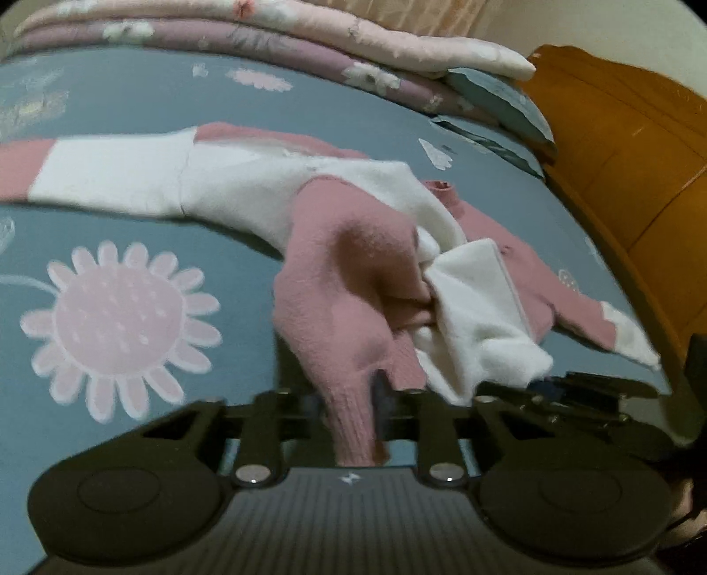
Q1. distance camera the surface at (376, 350)
A1. Roughly 0.161 m

Q2. Work out how far the teal pillow @ (499, 97) is from the camera's viewpoint.
A2. Roughly 0.758 m

Q3. Which one is farther, camera-wise: the blue-grey flowered bedsheet @ (119, 327) or the surface at (126, 262)?
A3. The surface at (126, 262)

Q4. Work out how far the surface at (314, 361) is from the camera's viewpoint.
A4. Roughly 0.133 m

Q5. I'd like the distance from the camera to the surface at (506, 548).
A5. Roughly 0.038 m

Q6. how far away is the surface at (367, 111) from the camera in this shot
A6. Roughly 0.638 m

Q7. I want to know how far the blue-grey flowered bedsheet @ (119, 327) is from the surface at (506, 548).
A7. Roughly 0.223 m

Q8. From this vantage point, how far off is the surface at (594, 101)?
A8. Roughly 0.748 m

